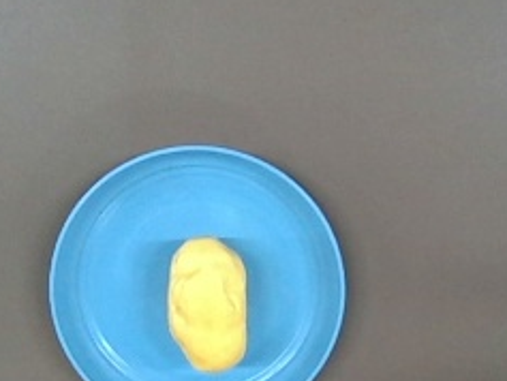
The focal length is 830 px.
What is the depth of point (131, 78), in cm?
54.6
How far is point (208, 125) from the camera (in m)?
0.554
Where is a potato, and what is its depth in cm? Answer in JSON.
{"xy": [208, 307], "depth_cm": 52.6}
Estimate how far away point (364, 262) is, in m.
0.574
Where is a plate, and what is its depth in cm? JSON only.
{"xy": [101, 285], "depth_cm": 57.1}
